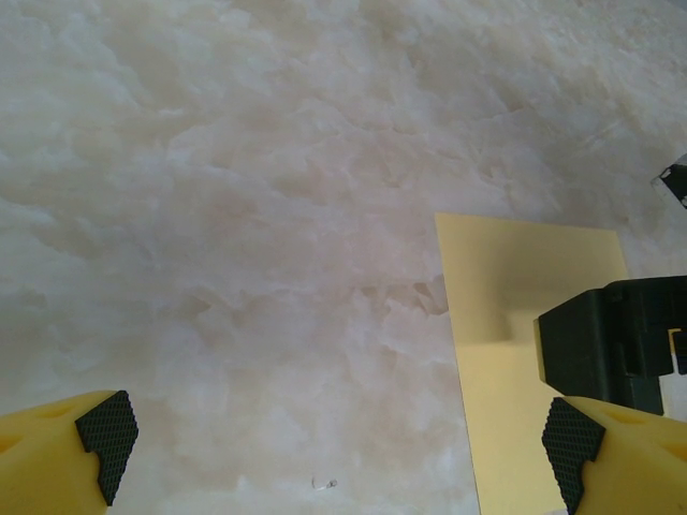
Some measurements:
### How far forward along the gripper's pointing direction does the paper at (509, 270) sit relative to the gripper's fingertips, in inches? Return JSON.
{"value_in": 7.7}

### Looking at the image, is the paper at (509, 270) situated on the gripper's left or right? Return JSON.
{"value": "right"}

